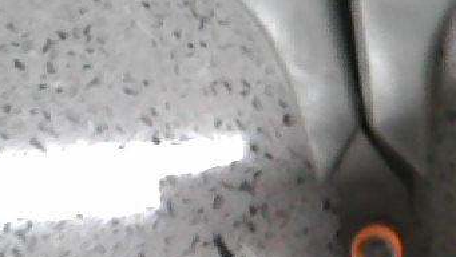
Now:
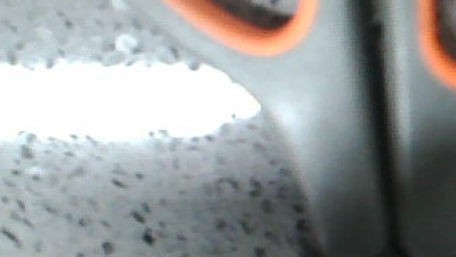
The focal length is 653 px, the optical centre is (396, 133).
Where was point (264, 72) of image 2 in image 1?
out of view
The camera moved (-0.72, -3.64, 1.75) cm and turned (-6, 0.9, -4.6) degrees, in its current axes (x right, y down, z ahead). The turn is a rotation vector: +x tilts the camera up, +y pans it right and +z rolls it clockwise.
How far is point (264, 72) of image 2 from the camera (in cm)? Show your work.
Match in image 1: out of view, so can't triangulate
Depth by eye ≈ 10.3 cm
